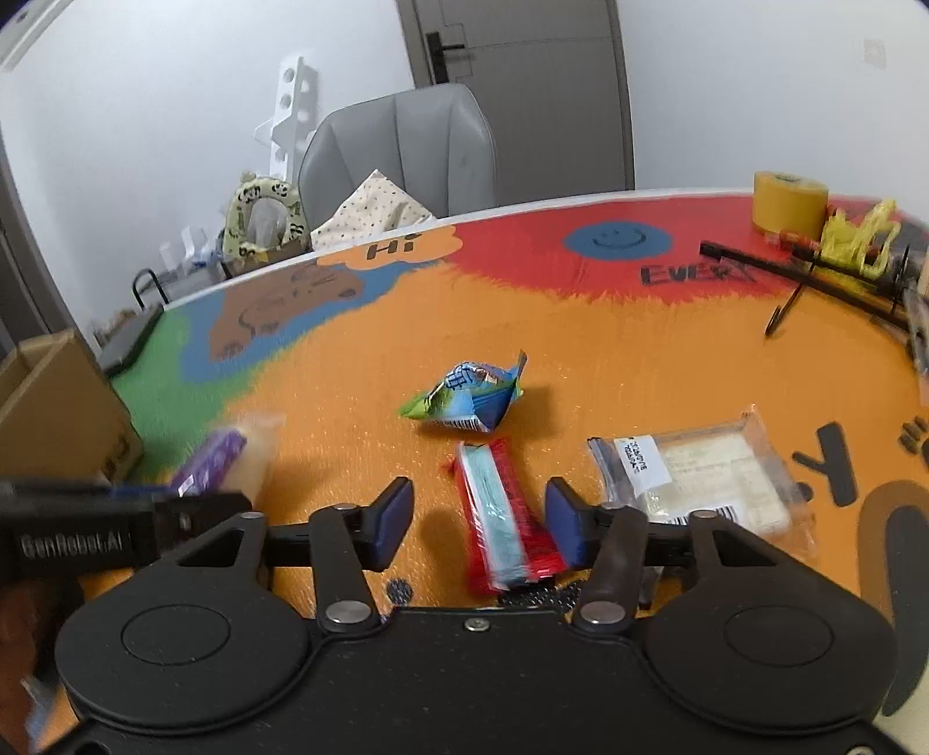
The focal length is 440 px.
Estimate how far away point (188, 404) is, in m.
0.27
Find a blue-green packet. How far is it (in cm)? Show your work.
Pixel: (475, 394)
Edges: (458, 364), (471, 430)
Apparent size = √((471 - 458)² + (430 - 364)²) = 67 px
Actual size ≈ 3.0 cm
Distance = focal length × actual size / apparent size = 440 × 3.0 / 67 = 19.7 cm
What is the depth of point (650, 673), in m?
0.04
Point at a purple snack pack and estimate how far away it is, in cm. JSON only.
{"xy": [204, 470], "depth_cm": 15.6}
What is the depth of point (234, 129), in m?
1.46
